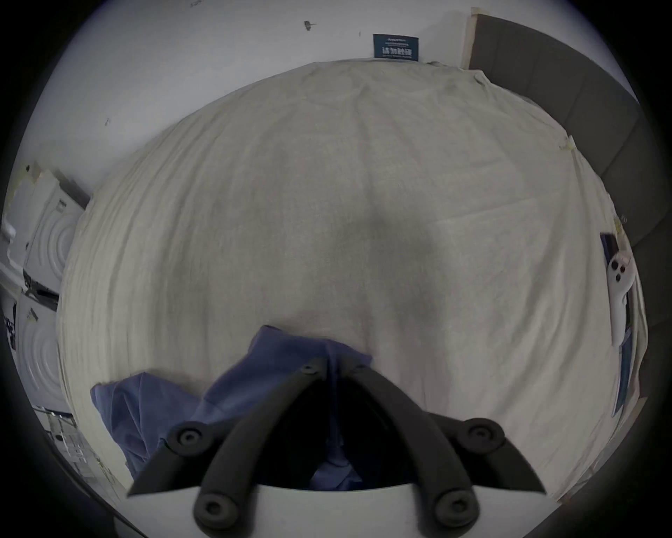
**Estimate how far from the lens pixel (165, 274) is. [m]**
0.167 meters

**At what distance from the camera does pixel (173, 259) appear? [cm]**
17.2 centimeters

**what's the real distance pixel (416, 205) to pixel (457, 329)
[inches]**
4.2 inches

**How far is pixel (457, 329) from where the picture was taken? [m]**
0.121 meters

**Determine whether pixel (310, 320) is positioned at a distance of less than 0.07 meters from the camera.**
No

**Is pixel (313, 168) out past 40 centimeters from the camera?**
No

